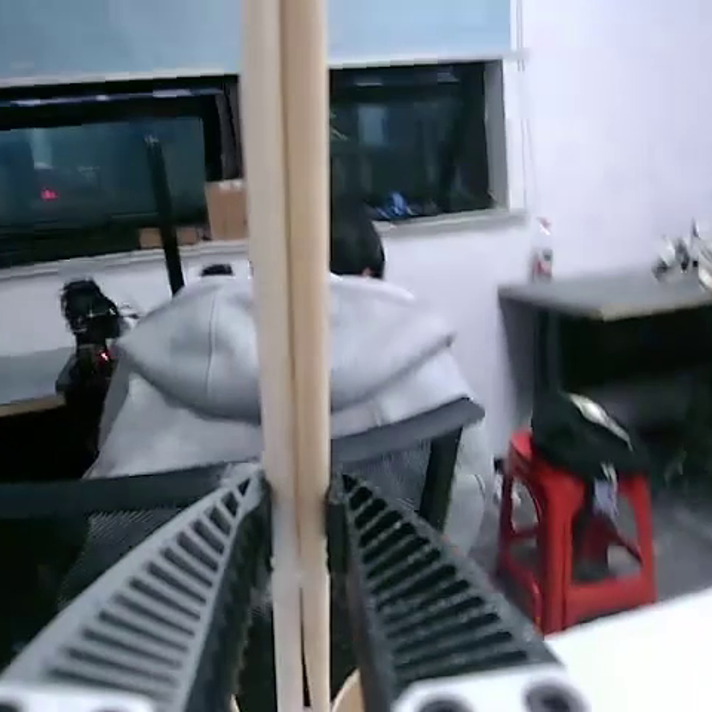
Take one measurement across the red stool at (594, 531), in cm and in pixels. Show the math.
True size ≈ 33.4 cm
Edge pixels: (499, 531), (651, 531)
Size in the image = 651 - 499 = 152 px
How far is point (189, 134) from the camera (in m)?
2.026
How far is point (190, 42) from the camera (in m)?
1.903
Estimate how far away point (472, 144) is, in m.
2.214
